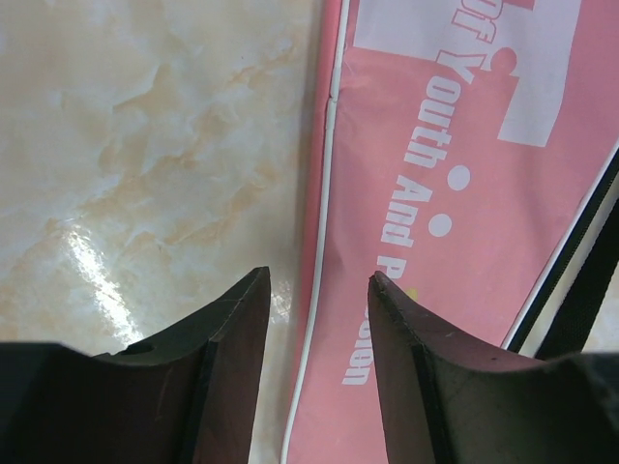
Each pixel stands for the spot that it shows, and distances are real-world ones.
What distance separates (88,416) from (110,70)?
0.490 feet

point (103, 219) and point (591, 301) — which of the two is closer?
point (103, 219)

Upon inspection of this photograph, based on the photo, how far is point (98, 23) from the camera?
14.5cm

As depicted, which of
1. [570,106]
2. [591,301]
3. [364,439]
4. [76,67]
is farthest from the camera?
[591,301]

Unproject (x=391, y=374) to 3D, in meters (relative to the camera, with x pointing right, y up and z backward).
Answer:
(0.021, -0.039, -0.103)

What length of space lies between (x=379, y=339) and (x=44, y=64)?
6.40 inches

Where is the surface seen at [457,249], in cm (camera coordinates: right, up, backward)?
(7.1, -0.9, -18.8)

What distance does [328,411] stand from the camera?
0.619 feet

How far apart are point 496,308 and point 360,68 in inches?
5.60

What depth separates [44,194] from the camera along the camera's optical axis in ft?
0.51

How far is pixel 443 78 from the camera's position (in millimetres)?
163

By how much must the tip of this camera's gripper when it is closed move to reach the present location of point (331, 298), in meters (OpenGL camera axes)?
(0.007, -0.011, -0.025)

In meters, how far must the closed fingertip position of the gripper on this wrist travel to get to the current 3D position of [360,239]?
0.04

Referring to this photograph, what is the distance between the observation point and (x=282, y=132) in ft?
0.55

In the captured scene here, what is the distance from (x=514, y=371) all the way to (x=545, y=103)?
0.17m

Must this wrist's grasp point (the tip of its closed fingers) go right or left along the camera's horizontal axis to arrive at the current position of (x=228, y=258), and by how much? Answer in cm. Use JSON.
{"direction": "left", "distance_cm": 4.1}

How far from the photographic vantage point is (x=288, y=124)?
0.552 ft

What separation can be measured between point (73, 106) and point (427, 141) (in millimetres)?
150

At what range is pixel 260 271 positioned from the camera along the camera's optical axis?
0.466 feet

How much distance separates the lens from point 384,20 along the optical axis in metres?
0.15

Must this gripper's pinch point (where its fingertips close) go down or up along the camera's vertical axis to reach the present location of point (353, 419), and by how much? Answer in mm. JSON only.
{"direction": "down", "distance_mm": 78}

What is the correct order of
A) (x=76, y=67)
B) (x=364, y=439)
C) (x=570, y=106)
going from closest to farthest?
(x=76, y=67), (x=570, y=106), (x=364, y=439)

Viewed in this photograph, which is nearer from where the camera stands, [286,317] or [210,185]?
[210,185]

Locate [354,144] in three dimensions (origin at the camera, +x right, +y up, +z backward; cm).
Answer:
(1.7, 3.8, -16.3)

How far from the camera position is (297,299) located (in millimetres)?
189

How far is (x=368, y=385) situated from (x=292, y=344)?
0.04 metres

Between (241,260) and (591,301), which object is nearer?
(241,260)
